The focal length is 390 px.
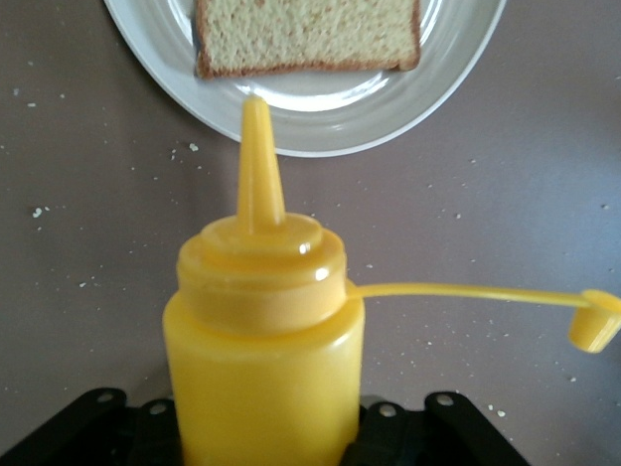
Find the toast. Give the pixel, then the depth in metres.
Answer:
(307, 29), 0.189 metres

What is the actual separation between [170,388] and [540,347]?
0.32 m

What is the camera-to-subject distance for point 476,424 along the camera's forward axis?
3.65 inches

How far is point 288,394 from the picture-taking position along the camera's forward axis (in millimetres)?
80

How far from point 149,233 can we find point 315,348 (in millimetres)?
184

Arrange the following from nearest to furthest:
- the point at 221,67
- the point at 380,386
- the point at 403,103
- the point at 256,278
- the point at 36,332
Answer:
the point at 256,278 < the point at 221,67 < the point at 403,103 < the point at 36,332 < the point at 380,386

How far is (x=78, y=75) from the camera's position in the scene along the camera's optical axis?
0.20m

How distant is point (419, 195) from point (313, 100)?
98mm

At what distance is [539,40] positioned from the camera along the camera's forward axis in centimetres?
23.6

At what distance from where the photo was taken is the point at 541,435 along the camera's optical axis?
15.53 inches

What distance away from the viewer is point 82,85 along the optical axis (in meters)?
0.20

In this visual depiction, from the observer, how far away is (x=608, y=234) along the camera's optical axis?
30.8 cm

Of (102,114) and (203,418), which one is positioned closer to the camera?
(203,418)

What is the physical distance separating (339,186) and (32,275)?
0.640 feet

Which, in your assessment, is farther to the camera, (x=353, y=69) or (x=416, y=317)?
(x=416, y=317)

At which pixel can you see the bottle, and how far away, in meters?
(264, 334), 0.079 meters

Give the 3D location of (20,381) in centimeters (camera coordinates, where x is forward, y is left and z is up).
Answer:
(25.5, 19.5, -9.9)

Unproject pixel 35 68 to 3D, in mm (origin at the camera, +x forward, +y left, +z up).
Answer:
(191, 138, 82)

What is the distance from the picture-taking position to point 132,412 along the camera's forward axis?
10.6 centimetres
